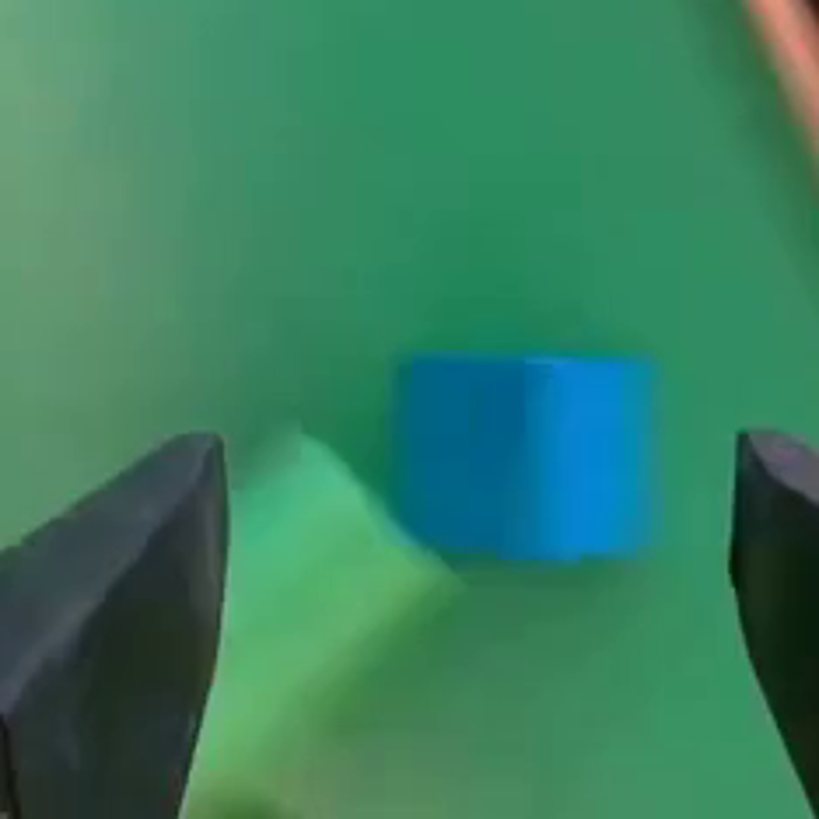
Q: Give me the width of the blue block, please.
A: I'd say 3.0 cm.
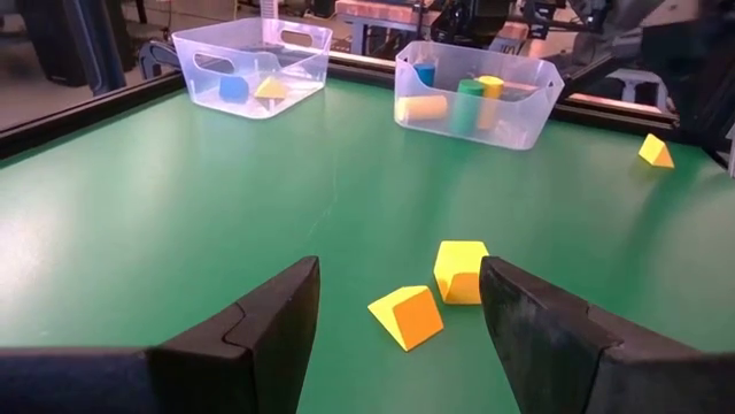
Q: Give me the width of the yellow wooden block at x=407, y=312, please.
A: I'd say 3.3 cm.
